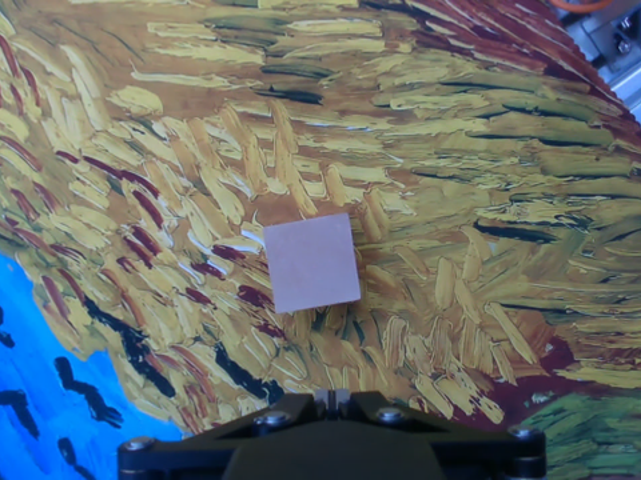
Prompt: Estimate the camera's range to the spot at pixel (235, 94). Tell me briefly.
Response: 45.4 centimetres from the camera.

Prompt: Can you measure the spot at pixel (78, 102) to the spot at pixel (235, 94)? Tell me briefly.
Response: approx 11.6 centimetres

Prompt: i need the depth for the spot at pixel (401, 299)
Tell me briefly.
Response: The depth is 46.2 centimetres.

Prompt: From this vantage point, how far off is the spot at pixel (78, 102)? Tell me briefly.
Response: That's 45.4 centimetres.

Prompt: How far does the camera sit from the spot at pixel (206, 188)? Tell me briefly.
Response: Around 45.8 centimetres.

